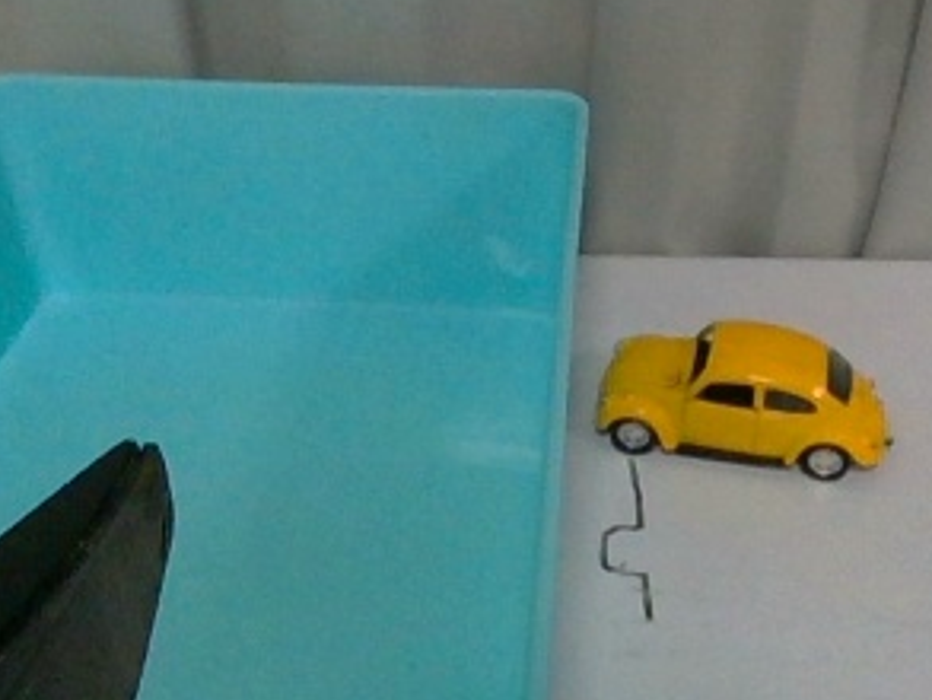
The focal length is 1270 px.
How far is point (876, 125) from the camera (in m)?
0.546
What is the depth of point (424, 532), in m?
0.435
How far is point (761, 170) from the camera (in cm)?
55.7
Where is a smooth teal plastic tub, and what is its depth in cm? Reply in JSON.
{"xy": [303, 291], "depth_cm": 54.2}
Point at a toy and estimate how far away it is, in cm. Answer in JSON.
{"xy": [742, 389], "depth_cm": 45.1}
